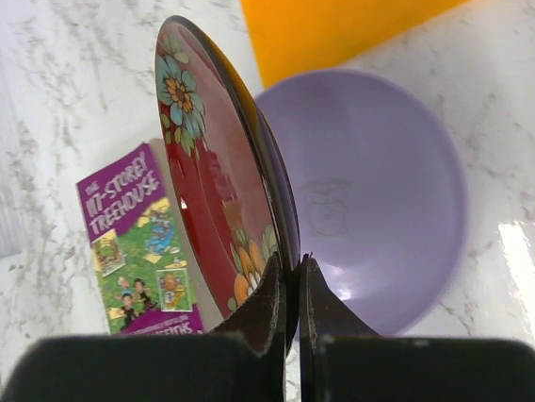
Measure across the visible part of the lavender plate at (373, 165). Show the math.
Actual span ≈ 18.1 cm
Opposite edges: (339, 70), (415, 321)
Span in pixels = √((415 − 339)² + (321 − 70)²) = 262 px
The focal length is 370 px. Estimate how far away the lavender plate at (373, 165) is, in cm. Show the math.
Distance = focal length × actual span / span in pixels = 370 × 18.1 / 262 = 25.6 cm
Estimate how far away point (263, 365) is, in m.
0.04
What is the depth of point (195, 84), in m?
0.16
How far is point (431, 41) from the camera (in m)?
0.25
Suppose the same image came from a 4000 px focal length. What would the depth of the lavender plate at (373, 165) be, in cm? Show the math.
Distance = focal length × actual span / span in pixels = 4000 × 18.1 / 262 = 276.3 cm
